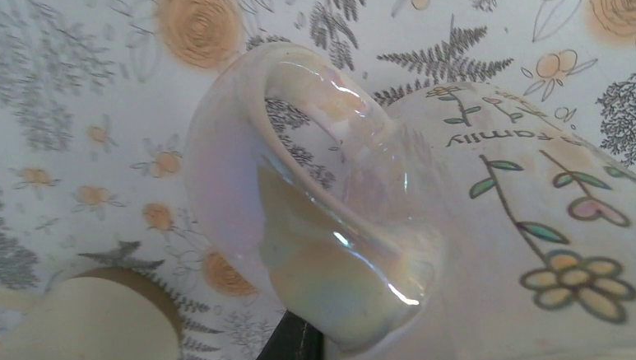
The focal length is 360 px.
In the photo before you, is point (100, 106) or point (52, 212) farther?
point (52, 212)

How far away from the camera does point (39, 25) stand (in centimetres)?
18.3

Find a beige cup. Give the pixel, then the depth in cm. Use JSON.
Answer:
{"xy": [70, 329], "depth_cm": 19.4}

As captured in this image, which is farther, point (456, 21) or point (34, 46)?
point (34, 46)

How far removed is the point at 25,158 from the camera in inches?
8.52

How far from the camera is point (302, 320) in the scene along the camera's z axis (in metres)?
0.07

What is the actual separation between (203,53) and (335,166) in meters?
0.09

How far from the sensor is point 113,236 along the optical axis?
0.763 feet

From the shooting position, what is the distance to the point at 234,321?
9.83 inches

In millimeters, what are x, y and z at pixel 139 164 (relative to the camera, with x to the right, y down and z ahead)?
(-103, -9, 208)

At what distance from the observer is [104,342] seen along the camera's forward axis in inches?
7.76

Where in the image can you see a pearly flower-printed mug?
(473, 231)

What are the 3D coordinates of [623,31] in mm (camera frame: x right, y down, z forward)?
(135, -65, 151)

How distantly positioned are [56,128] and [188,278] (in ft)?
0.39

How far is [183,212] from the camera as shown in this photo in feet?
0.71

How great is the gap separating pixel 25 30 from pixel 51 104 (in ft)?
0.12

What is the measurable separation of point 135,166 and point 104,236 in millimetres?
59

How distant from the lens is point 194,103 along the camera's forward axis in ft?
0.62

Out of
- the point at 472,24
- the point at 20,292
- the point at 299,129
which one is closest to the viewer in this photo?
the point at 472,24
